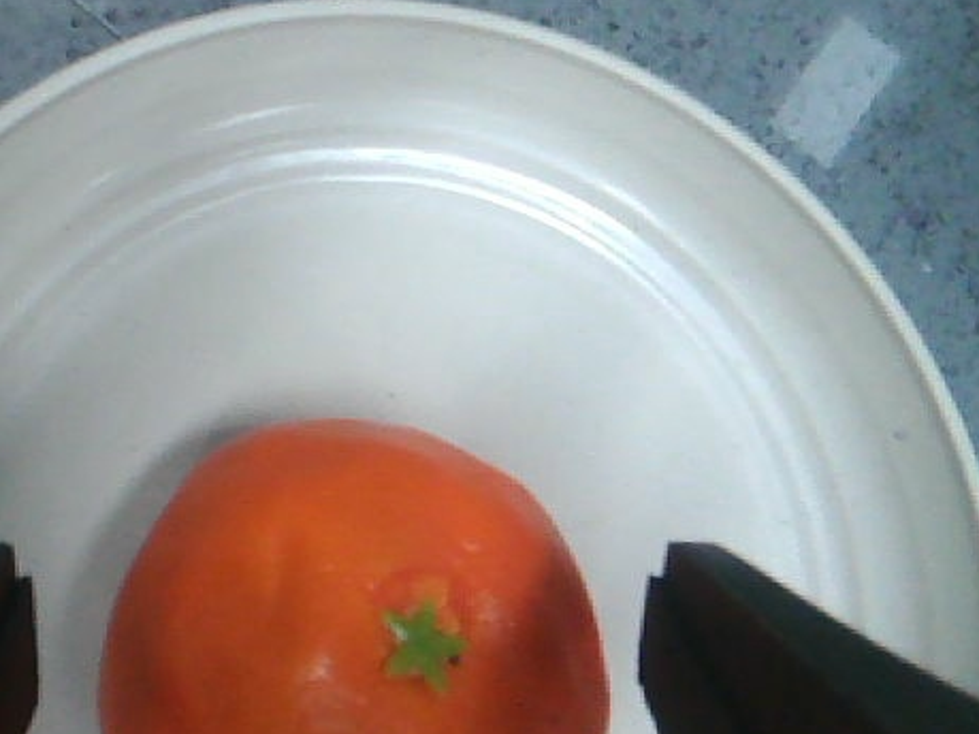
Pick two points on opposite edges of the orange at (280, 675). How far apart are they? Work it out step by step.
Physical span ≈ 6.5 cm
Endpoints: (103, 675), (604, 675)
Apparent span = 604 - 103 = 501 px
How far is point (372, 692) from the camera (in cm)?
12.0
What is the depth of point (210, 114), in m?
0.184
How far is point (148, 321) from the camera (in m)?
0.189
